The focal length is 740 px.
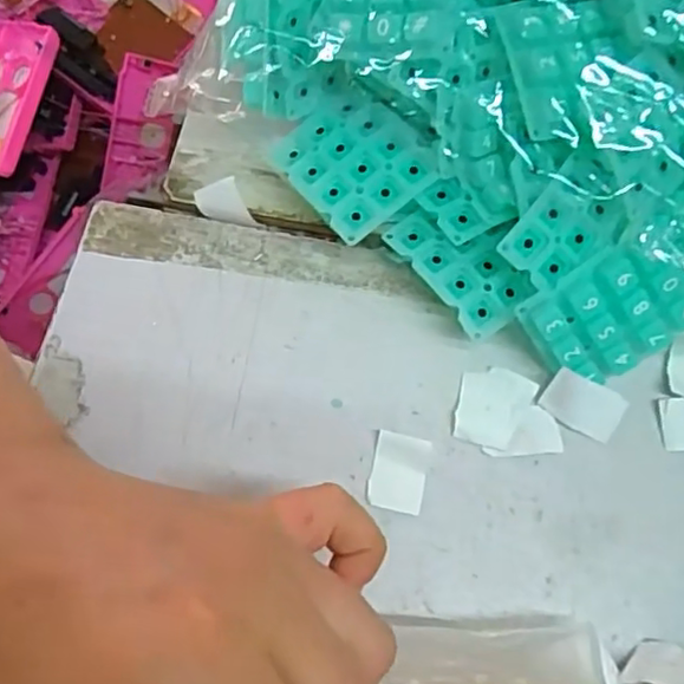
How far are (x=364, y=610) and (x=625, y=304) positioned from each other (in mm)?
151

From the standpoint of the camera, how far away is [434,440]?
293mm

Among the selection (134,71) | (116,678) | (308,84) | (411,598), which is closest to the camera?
(116,678)

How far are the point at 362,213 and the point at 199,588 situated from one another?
170mm

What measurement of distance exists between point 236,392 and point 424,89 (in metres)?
0.14

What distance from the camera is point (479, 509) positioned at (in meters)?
0.28

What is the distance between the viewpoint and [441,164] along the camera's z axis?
0.29 m

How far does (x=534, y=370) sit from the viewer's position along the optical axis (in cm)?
30.7

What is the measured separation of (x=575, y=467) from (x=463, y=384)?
0.169 feet

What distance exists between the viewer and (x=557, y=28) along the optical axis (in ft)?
0.89

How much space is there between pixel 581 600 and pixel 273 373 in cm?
14.0

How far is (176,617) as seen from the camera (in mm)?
159

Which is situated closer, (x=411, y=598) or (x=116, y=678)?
(x=116, y=678)

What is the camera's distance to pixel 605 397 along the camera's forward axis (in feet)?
0.95

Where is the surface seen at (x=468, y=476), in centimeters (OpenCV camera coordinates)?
(4.7, 5.1, 28.8)

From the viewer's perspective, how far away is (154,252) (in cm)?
31.8

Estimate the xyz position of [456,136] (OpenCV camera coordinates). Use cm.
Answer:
(4.4, -8.1, 29.3)

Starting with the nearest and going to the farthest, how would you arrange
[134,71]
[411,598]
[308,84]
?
[411,598] → [308,84] → [134,71]

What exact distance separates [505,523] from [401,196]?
131 millimetres

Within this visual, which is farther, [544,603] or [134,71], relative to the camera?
[134,71]

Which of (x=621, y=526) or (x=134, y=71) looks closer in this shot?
(x=621, y=526)

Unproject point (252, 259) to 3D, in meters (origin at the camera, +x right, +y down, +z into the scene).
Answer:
(-0.040, -0.036, 0.319)

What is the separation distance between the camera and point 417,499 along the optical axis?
282 mm
